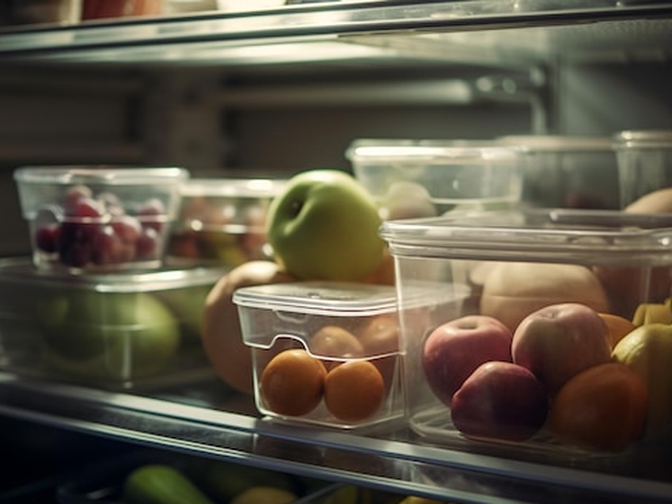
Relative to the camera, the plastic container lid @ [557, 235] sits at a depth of 46.4 inches.
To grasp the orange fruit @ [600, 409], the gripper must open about 2.9 inches.
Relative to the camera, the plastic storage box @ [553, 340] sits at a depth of 46.1 inches.
